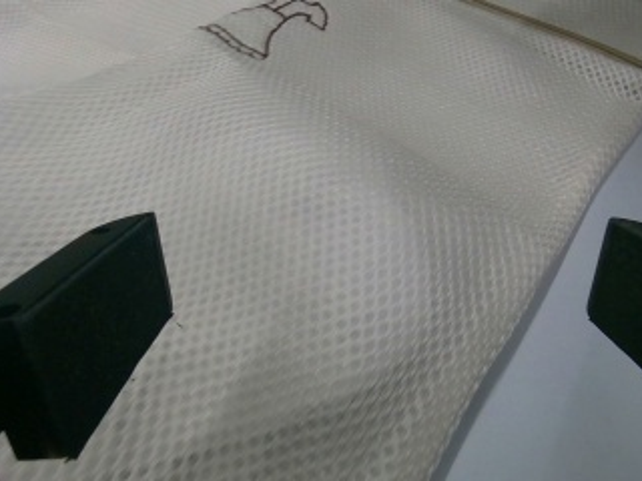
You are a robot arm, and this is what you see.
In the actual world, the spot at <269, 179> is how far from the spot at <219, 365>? Roughly 7.1 cm
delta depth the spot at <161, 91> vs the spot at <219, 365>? Roughly 6.6 cm
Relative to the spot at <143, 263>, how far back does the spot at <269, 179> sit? Roughly 8.3 cm
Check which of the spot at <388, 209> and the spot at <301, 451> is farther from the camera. The spot at <388, 209>
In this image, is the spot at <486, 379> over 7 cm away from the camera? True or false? True
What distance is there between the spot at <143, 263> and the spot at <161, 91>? Roughly 14.1 cm
